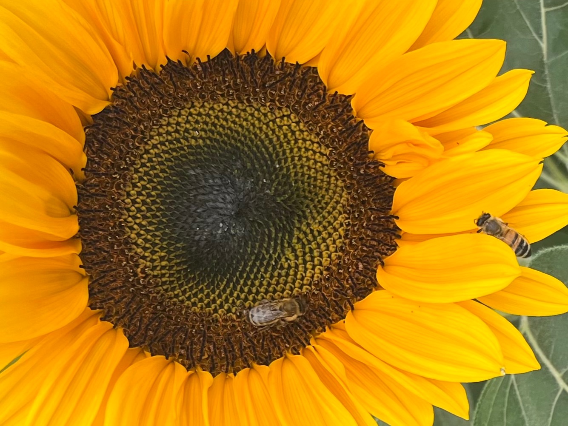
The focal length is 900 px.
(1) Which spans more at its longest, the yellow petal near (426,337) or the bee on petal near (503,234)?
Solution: yellow petal
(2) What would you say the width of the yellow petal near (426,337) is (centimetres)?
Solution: 1.6
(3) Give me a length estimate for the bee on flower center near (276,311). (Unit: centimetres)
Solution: 1.4
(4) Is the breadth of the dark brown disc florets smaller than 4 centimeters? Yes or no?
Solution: no
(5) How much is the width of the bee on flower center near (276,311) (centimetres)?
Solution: 0.5
